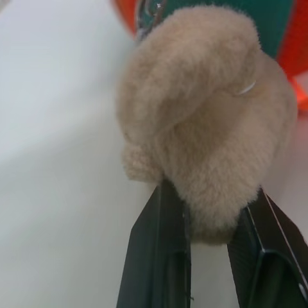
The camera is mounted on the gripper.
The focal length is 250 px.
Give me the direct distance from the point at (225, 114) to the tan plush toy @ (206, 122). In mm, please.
It's about 6mm.
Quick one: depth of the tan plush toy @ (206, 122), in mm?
Roughly 67mm.
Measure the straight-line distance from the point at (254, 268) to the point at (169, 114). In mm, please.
Looks like 43mm.
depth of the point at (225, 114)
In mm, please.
The point at (225, 114) sits about 68mm away.
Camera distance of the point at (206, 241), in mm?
I'd estimate 70mm.
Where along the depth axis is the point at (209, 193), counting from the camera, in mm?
About 64mm.
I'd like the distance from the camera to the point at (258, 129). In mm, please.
The depth is 69mm.
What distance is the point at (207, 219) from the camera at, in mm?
Depth: 66mm.
